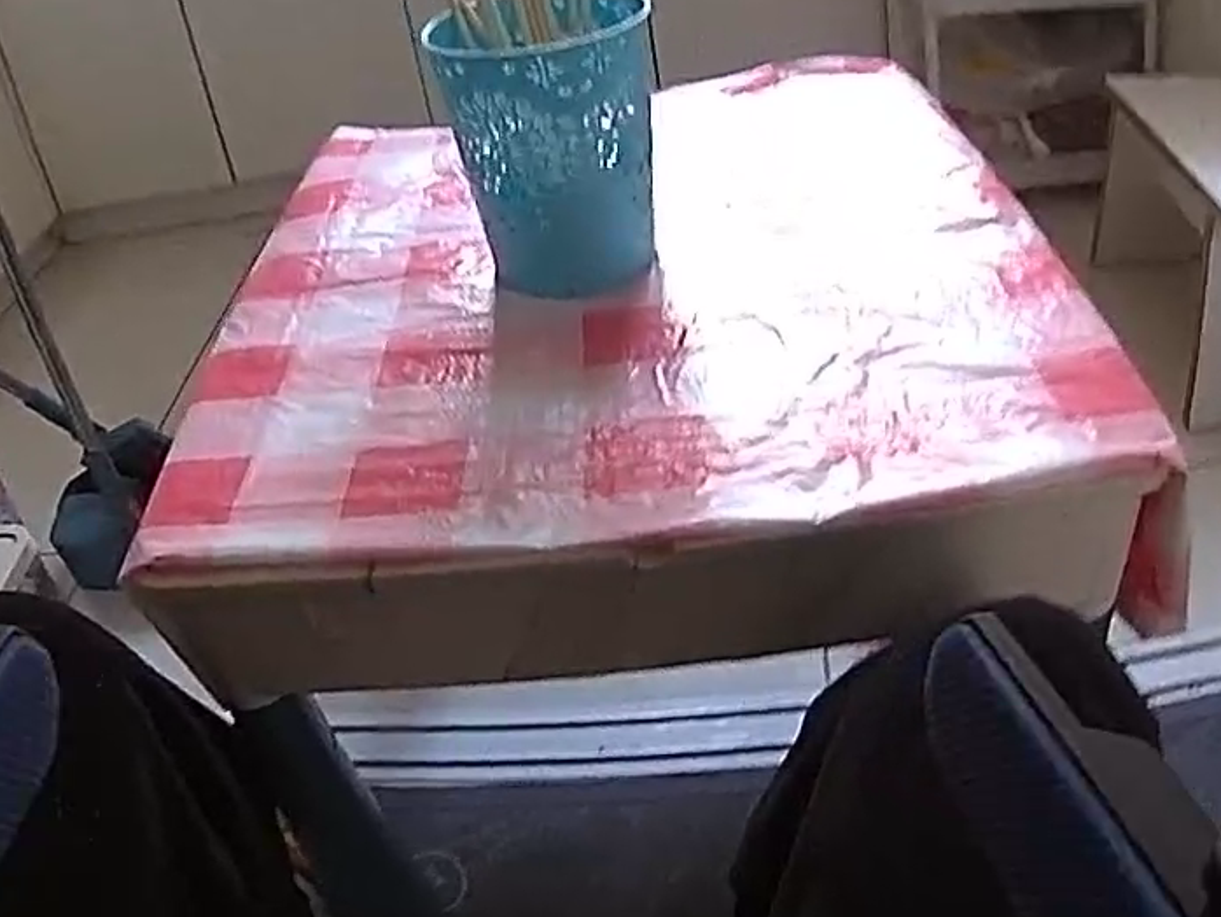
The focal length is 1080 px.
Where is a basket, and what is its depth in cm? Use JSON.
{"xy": [557, 116], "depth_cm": 56.9}
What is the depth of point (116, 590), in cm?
112.4
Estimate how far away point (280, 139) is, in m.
1.786
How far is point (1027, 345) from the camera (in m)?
0.499
